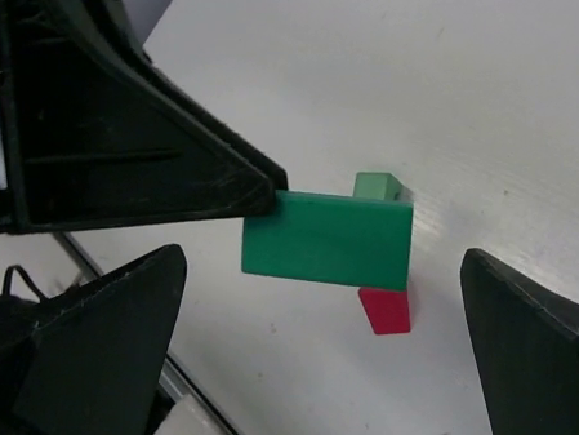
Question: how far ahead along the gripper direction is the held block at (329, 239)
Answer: approx. 2.2 cm

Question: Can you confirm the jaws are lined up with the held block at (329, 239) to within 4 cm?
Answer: yes

